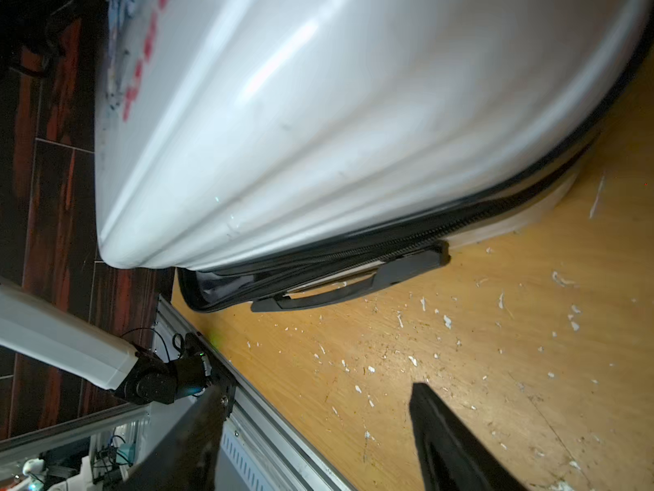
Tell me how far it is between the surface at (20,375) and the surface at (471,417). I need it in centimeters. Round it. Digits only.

86

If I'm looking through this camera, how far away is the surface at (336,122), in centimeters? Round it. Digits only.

6

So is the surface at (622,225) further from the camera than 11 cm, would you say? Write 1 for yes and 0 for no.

1

